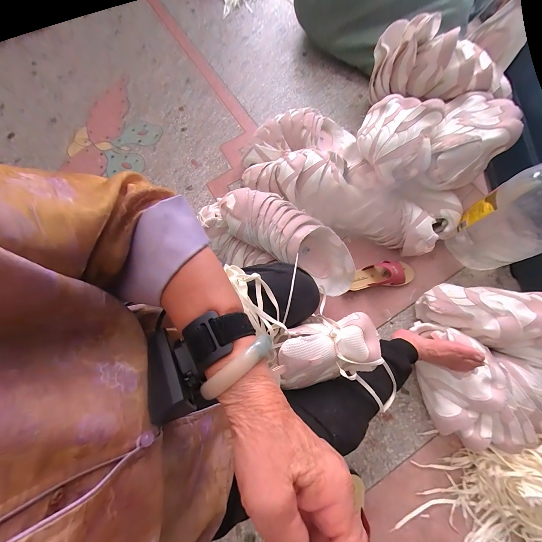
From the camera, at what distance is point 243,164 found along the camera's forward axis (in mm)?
845

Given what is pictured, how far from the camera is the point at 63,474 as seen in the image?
0.502 feet

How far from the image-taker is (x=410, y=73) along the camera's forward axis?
0.767 m

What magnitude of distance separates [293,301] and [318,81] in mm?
1078

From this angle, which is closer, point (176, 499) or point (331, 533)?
point (331, 533)

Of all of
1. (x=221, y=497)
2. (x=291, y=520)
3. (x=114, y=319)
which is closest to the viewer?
(x=291, y=520)

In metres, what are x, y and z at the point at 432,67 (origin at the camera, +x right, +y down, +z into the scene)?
(0.494, -0.623, 0.734)

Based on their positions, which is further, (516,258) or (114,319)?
(516,258)

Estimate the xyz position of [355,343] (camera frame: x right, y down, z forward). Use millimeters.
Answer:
(148, 128, 421)

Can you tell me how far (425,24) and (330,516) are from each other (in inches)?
42.57

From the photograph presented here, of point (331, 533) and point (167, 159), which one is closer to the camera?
point (331, 533)

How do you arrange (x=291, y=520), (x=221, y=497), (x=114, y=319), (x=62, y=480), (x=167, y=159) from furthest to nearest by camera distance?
(x=167, y=159), (x=221, y=497), (x=114, y=319), (x=62, y=480), (x=291, y=520)

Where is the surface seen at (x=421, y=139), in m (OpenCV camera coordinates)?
(0.406, -0.354, 0.645)

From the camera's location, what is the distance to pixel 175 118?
3.297ft

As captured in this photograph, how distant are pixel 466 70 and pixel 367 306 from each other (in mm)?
730

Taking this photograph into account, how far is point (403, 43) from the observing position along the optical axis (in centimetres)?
74.4

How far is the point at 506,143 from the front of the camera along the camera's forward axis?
63.8 cm

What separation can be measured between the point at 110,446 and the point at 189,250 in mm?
154

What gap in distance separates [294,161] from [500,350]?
76.8 centimetres

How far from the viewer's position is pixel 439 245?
0.797 metres

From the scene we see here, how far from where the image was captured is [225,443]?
31.8 centimetres

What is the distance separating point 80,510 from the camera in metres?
0.132

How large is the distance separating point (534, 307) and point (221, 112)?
4.107ft
